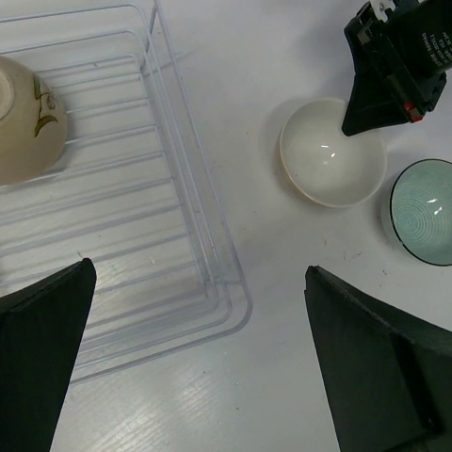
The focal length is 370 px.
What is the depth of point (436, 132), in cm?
45.5
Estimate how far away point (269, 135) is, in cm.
42.0
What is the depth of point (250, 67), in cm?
42.7
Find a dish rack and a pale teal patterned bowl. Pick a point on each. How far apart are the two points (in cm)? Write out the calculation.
Dish rack: at (127, 201), depth ≈ 38.4 cm
Pale teal patterned bowl: at (437, 202), depth ≈ 41.3 cm
Offset across the image ≈ 34.3 cm
Depth offset = 41.3 - 38.4 = 2.9 cm
Total distance = √(offset across the image² + depth offset²) = √(34.3² + 2.9²) = 34.4 cm
